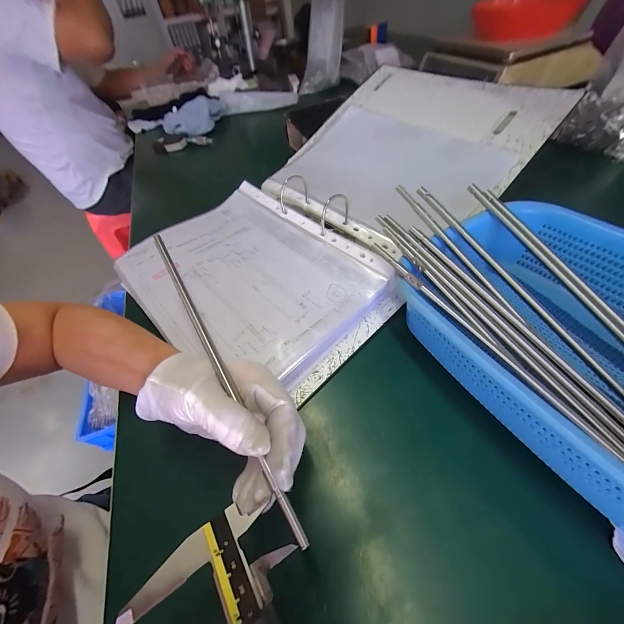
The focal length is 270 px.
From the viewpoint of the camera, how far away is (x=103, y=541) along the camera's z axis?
0.262 meters

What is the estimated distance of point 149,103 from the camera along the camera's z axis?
0.838 meters

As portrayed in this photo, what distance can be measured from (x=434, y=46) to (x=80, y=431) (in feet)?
4.380

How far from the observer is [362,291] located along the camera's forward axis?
303 mm

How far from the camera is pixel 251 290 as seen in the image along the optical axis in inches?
12.61

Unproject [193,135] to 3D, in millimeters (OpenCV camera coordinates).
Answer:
(-270, -402, 620)

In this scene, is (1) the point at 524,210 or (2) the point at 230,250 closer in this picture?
(1) the point at 524,210

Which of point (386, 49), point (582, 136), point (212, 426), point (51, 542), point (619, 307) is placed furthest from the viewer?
point (386, 49)

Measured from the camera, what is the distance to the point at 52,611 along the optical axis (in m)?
0.188

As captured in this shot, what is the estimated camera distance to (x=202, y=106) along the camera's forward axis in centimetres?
68.3

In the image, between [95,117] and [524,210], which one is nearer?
[524,210]

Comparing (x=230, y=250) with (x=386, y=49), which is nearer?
(x=230, y=250)

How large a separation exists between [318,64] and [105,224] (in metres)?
0.911

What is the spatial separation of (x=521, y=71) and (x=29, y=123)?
1184mm

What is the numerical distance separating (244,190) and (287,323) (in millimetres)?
269

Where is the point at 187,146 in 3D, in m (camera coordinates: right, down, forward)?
(-0.298, -0.398, 0.654)

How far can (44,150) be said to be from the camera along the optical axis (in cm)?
78.3

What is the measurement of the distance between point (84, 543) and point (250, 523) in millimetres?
229

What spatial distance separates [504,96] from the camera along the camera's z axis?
415 millimetres

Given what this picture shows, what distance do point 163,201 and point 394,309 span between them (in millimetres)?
882

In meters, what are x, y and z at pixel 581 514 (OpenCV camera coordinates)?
(0.185, 0.139, 0.187)

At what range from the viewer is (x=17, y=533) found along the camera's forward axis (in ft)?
0.585

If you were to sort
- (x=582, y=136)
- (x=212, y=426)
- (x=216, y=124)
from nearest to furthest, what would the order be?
(x=212, y=426) → (x=582, y=136) → (x=216, y=124)
